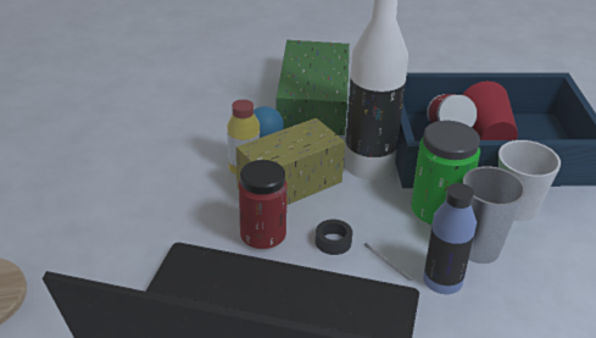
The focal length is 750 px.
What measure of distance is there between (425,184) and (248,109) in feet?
0.86

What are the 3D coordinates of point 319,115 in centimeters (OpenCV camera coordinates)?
(3.4, -8.3, 114.7)

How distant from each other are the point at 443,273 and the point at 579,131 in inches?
15.85

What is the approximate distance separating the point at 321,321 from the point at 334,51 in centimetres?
54.8

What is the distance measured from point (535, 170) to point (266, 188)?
391 mm

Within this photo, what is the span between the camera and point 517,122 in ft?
3.95

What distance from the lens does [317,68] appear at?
3.955 feet

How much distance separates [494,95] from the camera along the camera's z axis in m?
1.13

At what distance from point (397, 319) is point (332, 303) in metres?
0.08

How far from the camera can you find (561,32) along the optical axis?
58.08 inches

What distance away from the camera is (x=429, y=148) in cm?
93.9

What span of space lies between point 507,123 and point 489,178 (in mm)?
179

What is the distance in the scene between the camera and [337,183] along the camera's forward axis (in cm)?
106.7

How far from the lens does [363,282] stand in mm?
900

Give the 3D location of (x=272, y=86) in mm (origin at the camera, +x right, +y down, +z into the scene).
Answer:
(-44, -142, 1280)

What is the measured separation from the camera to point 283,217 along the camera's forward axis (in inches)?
36.99

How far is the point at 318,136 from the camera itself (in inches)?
40.79

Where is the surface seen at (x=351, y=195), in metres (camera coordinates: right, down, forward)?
(0.076, 0.038, 1.049)
